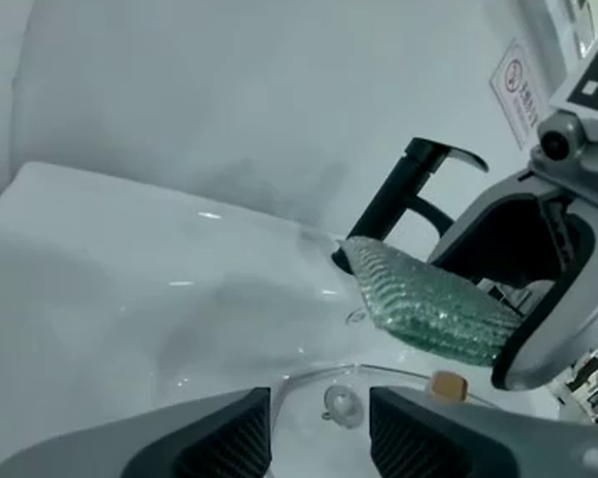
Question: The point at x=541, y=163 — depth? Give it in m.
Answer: approx. 0.118 metres

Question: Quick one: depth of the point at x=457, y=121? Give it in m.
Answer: approx. 0.370 metres

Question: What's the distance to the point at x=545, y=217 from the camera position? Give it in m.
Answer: approx. 0.119 metres

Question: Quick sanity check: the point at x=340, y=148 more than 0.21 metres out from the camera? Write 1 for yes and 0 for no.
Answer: 1

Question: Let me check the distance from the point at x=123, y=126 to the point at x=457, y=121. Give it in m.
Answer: approx. 0.474 metres

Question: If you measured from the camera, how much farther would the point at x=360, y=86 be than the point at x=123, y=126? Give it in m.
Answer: approx. 0.069 metres

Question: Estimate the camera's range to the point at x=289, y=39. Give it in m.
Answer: approx. 0.238 metres

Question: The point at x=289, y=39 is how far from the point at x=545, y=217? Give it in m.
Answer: approx. 0.283 metres

